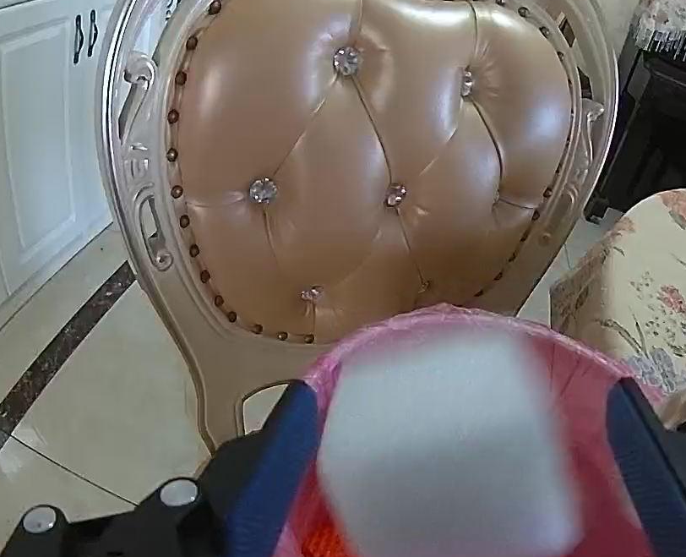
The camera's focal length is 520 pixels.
### the depth at the point at (x=656, y=166) in metres? Reply in plain English.
It's about 2.144 m away.

### what depth is the point at (x=655, y=82) at
Measure in metres. Reply in plain English.
Around 1.883 m.

### distance the point at (x=192, y=16) and the point at (x=169, y=425)
Measure in metres. Reply in plain English.
approx 0.955 m

### At what distance from the camera does the point at (x=192, y=16) appear in metres? Reply in plain English.
Maybe 0.365 m.

### Let me know the depth of the point at (x=169, y=425). Measure in metres. Reply in plain English.
Its depth is about 1.110 m.

### Between the point at (x=46, y=399) and the point at (x=255, y=496), which is further from where the shot was taken? Reply in plain English.
I'd go with the point at (x=46, y=399).

